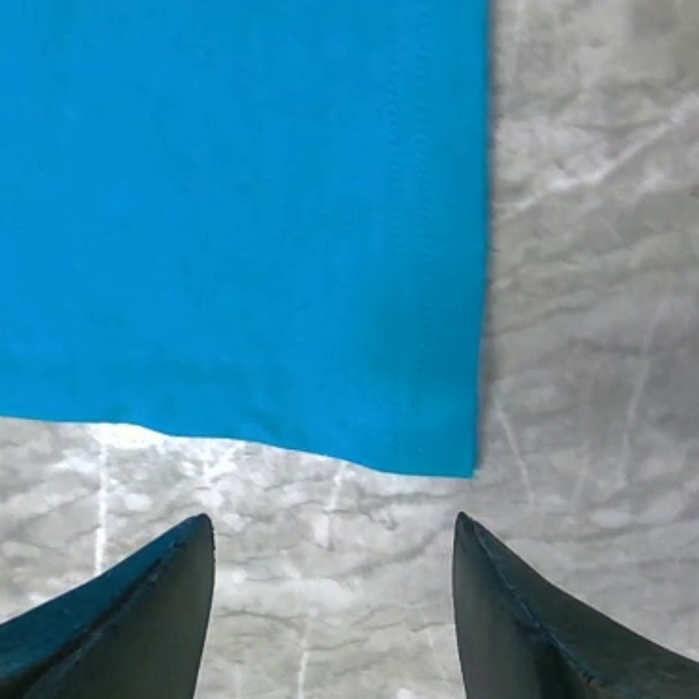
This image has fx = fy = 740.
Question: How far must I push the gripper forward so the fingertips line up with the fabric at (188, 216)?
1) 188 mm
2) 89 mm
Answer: 2

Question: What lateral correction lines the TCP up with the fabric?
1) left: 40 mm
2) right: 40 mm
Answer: 1

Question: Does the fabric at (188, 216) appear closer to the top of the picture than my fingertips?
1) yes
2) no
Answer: 1

